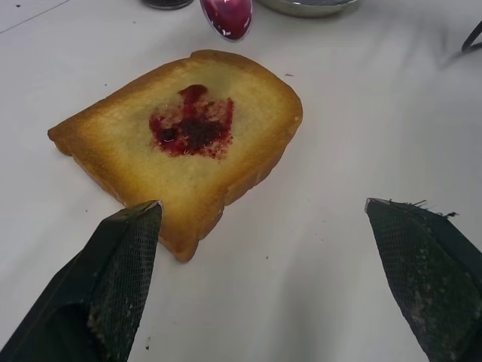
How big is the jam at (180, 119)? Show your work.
Physical size ≈ 5.0 cm
Endpoints: (150, 117), (231, 123)
Size in the image = √((231 - 150)² + (123 - 117)²) = 81 px
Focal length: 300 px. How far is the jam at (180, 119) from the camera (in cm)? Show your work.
Depth = focal length × physical size / size in the image = 300 × 5.0 / 81 = 18.5 cm
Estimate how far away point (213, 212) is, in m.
0.156
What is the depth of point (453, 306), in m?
0.063
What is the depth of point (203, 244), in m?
0.161
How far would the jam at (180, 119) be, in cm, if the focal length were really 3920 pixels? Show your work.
Depth = focal length × physical size / size in the image = 3920 × 5.0 / 81 = 242.0 cm
